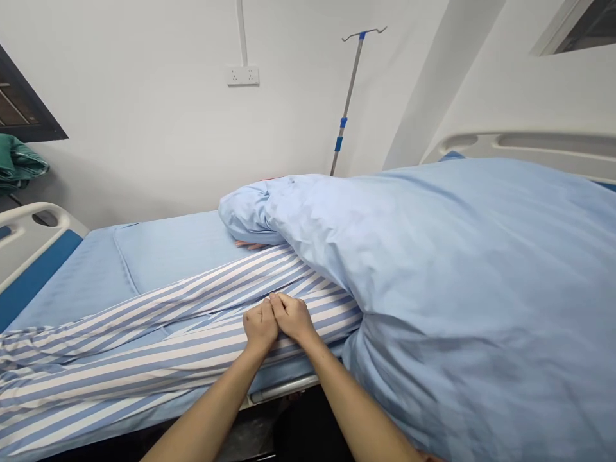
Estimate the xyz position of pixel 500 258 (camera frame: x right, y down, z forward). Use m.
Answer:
(0.230, 0.044, 0.316)

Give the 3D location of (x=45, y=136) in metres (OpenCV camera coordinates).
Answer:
(-1.331, -0.649, 0.718)

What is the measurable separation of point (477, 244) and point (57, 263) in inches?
46.26

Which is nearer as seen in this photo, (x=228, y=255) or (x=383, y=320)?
(x=383, y=320)

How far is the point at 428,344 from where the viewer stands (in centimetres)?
28.4

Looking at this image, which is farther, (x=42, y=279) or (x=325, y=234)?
(x=42, y=279)

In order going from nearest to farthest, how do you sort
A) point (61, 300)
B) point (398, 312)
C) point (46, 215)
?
point (398, 312) → point (61, 300) → point (46, 215)

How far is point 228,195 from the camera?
0.686 metres

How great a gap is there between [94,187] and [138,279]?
1078 mm

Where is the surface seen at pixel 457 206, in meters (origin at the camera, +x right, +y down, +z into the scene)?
(0.240, -0.055, 0.407)

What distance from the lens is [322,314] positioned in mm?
419

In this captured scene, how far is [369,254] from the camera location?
341mm

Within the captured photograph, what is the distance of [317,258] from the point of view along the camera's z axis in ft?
1.339

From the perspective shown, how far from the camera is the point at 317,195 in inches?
18.90

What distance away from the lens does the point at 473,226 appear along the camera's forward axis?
0.361 metres

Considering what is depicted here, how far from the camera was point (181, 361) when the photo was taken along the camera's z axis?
0.315m

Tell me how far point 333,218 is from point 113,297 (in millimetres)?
705

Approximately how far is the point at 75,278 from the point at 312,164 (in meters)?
1.506

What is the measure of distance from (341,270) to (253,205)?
358mm

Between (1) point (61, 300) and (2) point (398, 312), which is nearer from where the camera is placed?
(2) point (398, 312)

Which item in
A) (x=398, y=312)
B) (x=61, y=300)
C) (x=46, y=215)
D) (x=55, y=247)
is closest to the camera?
(x=398, y=312)

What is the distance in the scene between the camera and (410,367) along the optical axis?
11.91 inches

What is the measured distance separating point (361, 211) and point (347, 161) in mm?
1183
